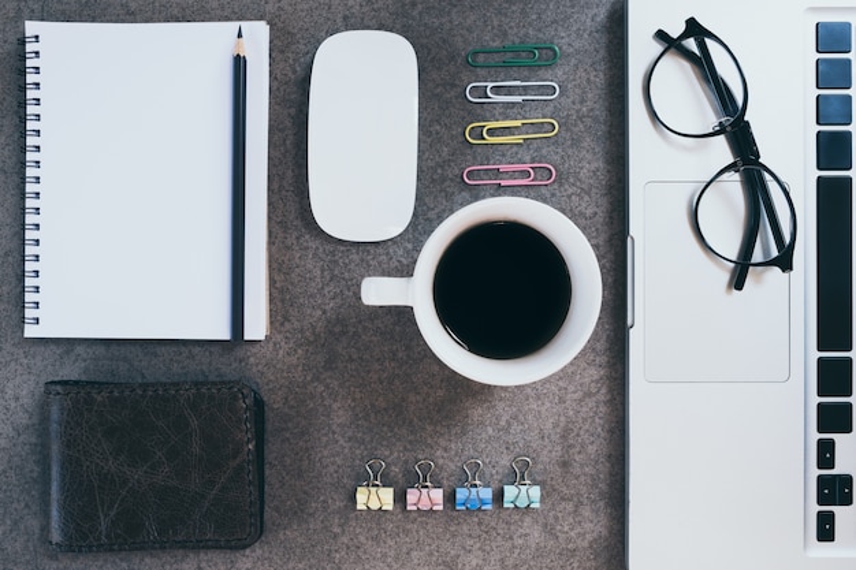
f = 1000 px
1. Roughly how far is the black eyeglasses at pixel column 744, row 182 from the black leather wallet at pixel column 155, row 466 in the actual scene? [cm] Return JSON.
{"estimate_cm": 34.8}
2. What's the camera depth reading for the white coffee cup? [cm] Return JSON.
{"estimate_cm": 48.4}
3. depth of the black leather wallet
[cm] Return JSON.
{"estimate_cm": 53.6}
